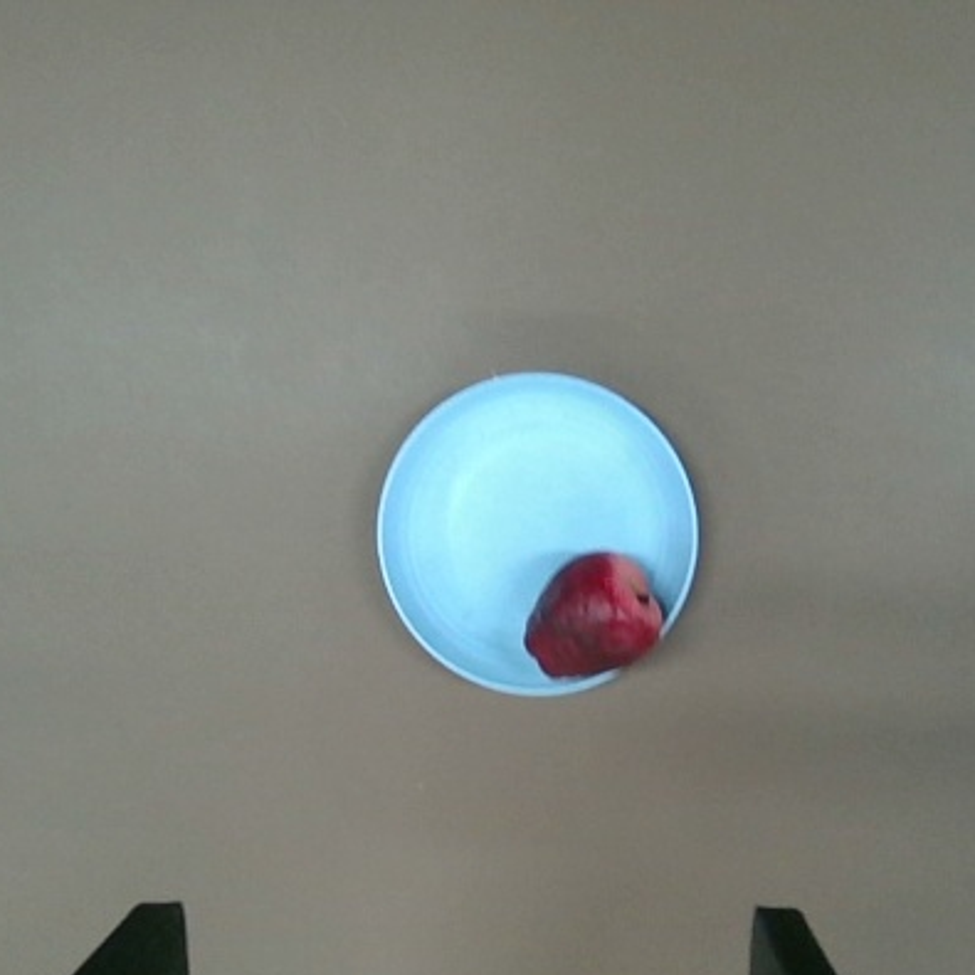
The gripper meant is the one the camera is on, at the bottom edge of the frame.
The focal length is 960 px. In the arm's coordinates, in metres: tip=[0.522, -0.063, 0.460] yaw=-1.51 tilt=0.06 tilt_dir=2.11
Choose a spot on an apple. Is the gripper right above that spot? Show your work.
Apple: at (596, 613)
Spot straight below the gripper: (548, 628)
Error right in the picture ≈ 0.028 m
Error up in the picture ≈ 0.010 m
Picture right, in the arm's axes = (cos(yaw), sin(yaw)) = (cos(-1.51), sin(-1.51)) = (0.061, -0.998)
Picture up, in the arm's axes = (-sin(yaw), cos(yaw)) = (0.998, 0.061)
Move = error right · picture right + error up · picture up = 0.028 · (0.061, -0.998) + 0.010 · (0.998, 0.061) = (0.012, -0.027) m
Target = tip + move = (0.522, -0.063) + (0.012, -0.027) = (0.534, -0.090) m
Distance to move = √(0.012² + (-0.027)²) = 0.030 m
Lined up (within 0.02 m)? 0.030 ≥ 0.02, so no
